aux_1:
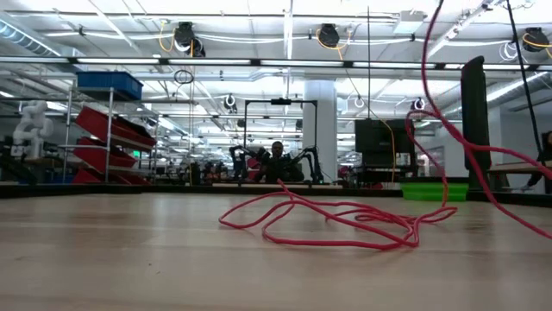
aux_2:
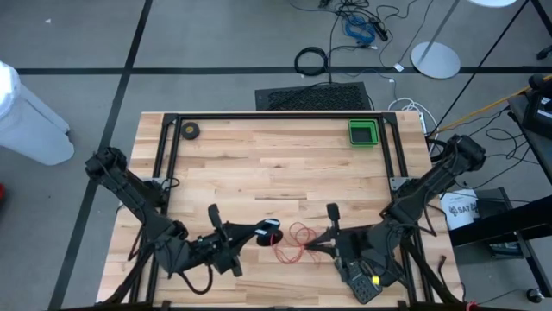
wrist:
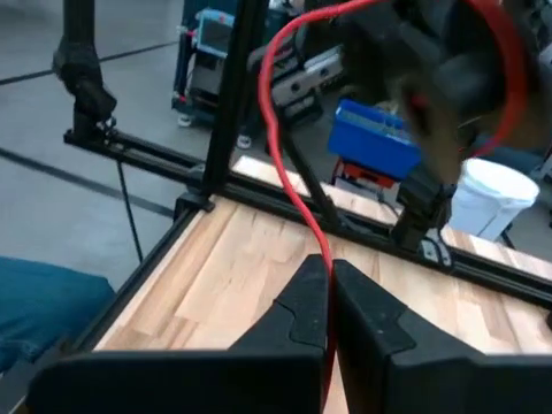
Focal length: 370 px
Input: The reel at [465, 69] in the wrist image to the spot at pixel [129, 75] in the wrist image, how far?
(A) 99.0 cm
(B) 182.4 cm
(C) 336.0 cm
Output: (C)
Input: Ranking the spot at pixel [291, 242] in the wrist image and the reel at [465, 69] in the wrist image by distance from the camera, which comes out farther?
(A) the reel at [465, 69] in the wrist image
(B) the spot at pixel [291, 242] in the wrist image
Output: (B)
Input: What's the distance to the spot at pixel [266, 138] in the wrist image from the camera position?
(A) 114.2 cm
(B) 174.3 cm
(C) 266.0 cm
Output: (C)
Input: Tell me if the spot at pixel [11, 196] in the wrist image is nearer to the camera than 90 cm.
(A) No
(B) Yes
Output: (A)
